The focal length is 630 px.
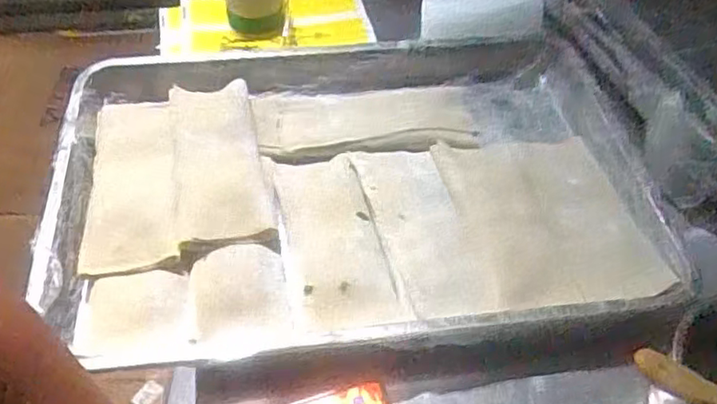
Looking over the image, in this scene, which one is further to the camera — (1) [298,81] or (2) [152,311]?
(1) [298,81]

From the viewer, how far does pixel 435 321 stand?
1.754 feet

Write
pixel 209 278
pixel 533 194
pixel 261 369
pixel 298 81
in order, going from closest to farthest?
pixel 261 369 < pixel 209 278 < pixel 533 194 < pixel 298 81

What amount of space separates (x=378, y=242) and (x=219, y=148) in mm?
199

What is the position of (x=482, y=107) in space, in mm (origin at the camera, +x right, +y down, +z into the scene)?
(152, -116, 775)

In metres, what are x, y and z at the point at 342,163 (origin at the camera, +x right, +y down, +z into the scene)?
(-0.018, -0.043, 0.697)

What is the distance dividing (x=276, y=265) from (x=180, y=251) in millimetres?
89

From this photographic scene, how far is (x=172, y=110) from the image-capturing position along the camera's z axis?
721 mm

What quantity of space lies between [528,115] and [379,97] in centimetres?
18.1

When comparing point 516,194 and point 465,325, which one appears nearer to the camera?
point 465,325

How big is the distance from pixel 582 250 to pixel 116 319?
1.437 ft

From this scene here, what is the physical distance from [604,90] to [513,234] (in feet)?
0.745

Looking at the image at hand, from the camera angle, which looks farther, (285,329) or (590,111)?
(590,111)

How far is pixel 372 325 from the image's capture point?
1.764 feet

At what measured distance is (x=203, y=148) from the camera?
665mm

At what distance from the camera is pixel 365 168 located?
68.6 centimetres

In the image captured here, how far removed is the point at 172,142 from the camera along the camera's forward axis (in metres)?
0.669

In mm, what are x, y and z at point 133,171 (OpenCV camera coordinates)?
(-229, -31, 645)

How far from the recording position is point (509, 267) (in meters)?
0.595

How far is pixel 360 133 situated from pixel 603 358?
33.9 cm

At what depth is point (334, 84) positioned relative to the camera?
0.797 metres

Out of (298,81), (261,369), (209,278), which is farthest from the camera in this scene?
(298,81)

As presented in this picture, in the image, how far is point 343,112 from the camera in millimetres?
738
